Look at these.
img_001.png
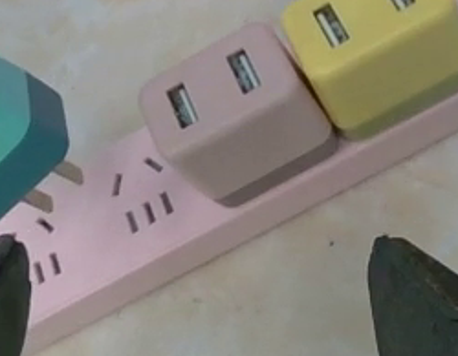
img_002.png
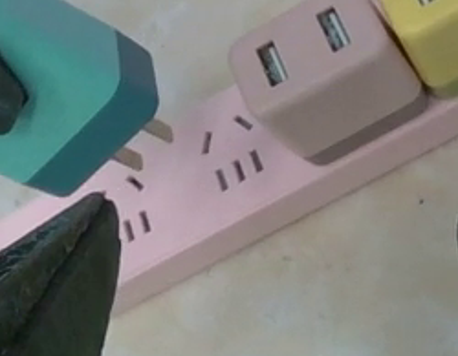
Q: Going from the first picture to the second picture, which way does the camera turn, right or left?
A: left
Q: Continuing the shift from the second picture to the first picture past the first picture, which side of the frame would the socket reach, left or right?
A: left
